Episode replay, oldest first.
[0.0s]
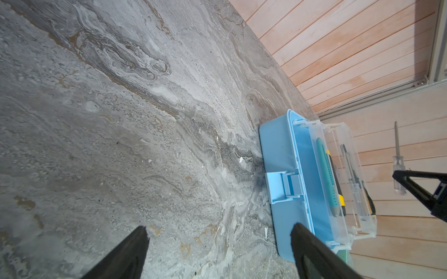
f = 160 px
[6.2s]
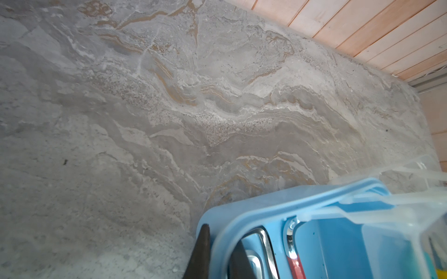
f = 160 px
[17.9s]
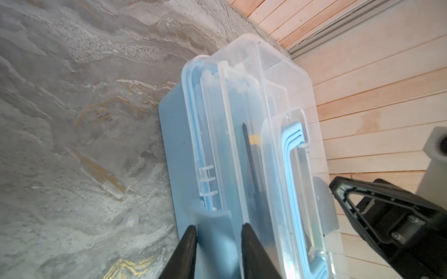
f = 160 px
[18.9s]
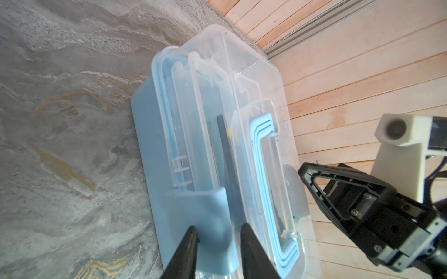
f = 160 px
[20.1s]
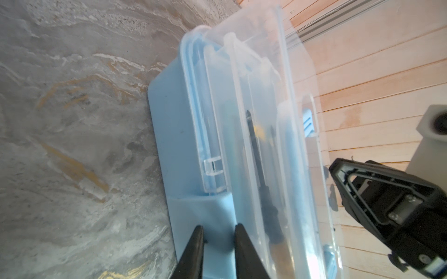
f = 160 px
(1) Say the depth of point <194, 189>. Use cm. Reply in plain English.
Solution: It's 11.6 centimetres away.
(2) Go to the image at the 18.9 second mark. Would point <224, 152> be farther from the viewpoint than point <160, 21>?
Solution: No.
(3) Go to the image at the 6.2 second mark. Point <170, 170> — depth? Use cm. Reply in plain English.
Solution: Around 13.7 centimetres.
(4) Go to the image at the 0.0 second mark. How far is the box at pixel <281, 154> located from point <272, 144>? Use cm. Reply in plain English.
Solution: About 3.0 centimetres.
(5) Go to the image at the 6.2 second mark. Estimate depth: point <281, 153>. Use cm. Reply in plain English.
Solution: The camera is 19.0 centimetres from point <281, 153>.
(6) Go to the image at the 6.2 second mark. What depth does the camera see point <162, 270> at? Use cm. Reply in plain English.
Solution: Maybe 12.0 centimetres.
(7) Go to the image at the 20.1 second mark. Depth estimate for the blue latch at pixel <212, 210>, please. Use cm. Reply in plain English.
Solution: It's 9.6 centimetres away.
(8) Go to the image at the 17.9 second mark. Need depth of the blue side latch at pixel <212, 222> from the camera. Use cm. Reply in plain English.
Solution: Roughly 9.3 centimetres.
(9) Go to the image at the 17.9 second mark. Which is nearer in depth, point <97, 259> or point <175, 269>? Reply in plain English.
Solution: The nearer one is point <175, 269>.
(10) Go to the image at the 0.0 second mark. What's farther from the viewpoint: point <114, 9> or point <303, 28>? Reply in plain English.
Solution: That's point <303, 28>.
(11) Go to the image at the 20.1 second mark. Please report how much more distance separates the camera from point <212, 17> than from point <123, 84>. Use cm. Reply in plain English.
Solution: Looks like 12.2 centimetres.
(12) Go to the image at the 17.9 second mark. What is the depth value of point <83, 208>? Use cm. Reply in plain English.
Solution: Approximately 12.8 centimetres.
